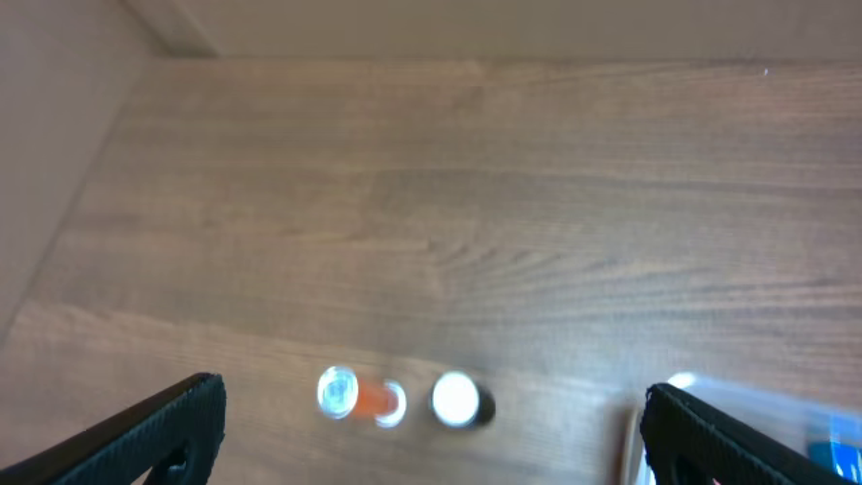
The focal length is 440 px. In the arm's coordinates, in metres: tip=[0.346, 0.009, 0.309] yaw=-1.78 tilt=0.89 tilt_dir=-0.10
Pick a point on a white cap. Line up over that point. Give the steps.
White cap: pixel (455, 391)
Where the gripper would land: (478, 429)
Gap right in the picture ≈ -0.011 m
Gap up in the picture ≈ 0.021 m
Picture right, in the arm's axes = (cos(yaw), sin(yaw)) = (cos(-1.78), sin(-1.78)) = (-0.208, -0.978)
Picture up, in the arm's axes = (-sin(yaw), cos(yaw)) = (0.978, -0.208)
Move = gap right × picture right + gap up × picture up = -0.011 × (-0.208, -0.978) + 0.021 × (0.978, -0.208) = (0.023, 0.006) m
New position = tip + move = (0.346, 0.009) + (0.023, 0.006) = (0.369, 0.015) m
Distance to move = √(0.023² + 0.006²) = 0.024 m
Lined up to begin with (within 0.02 m)? 0.024 ≥ 0.02, so no
